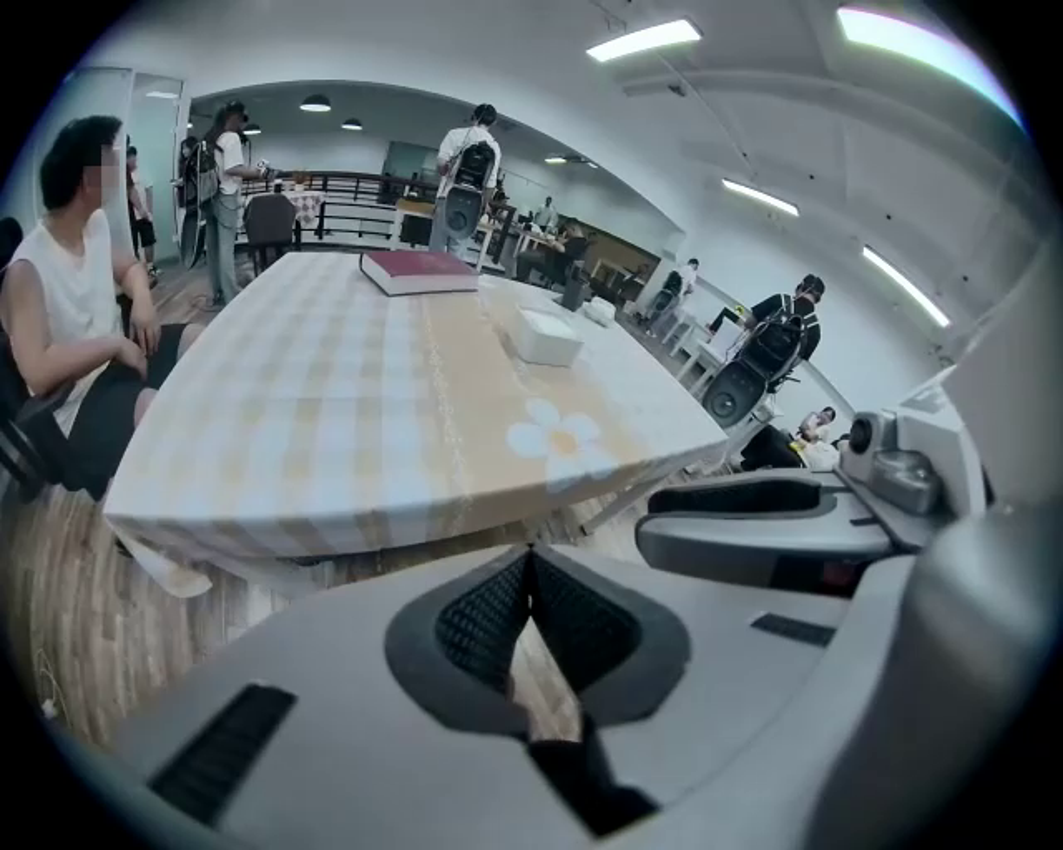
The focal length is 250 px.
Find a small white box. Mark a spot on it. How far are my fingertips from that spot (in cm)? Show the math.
Where the fingertips would meet: at (549, 539), depth ≈ 11.0 cm
Small white box: at (543, 341), depth ≈ 43.7 cm
Forward = object depth - fingertip depth = 43.7 - 11.0 = 32.7 cm
Right of the fingertips ≈ 1.3 cm
Down from the fingertips ≈ -20.4 cm
Straight-line distance = √(forward² + right² + down²) = √(32.7² + 1.3² + (-20.4)²) = 38.6 cm
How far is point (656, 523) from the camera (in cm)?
9.9
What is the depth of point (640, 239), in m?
4.20
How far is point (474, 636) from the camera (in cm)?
6.4
